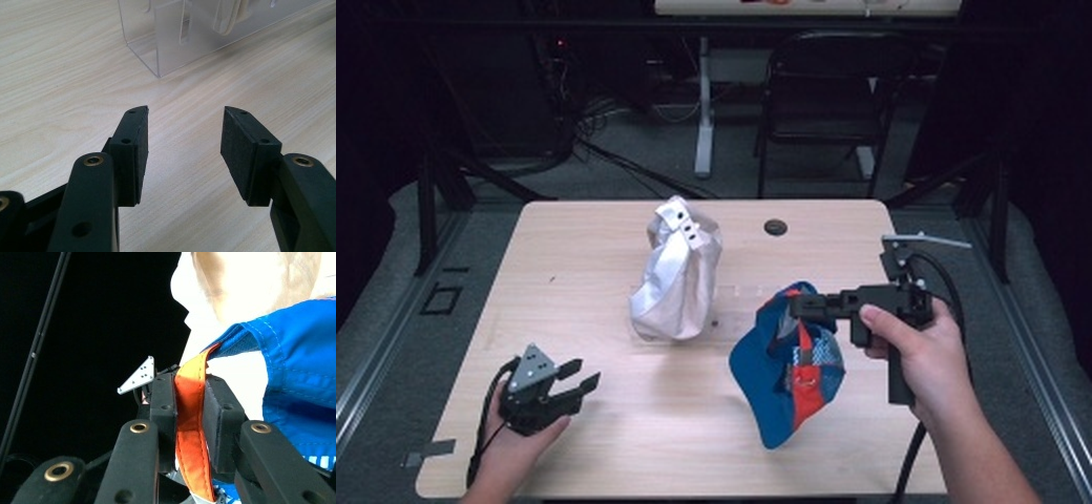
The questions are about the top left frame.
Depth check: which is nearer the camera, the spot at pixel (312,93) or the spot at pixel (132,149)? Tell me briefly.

Looks like the spot at pixel (132,149).

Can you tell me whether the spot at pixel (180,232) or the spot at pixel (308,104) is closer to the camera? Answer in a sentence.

The spot at pixel (180,232) is nearer the lens.

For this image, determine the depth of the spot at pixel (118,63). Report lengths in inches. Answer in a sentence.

The camera is 8.9 inches from the spot at pixel (118,63).

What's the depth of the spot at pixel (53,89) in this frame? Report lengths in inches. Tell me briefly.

Close to 8.1 inches.

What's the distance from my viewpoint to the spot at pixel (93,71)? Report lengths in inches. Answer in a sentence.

It's 8.7 inches away.

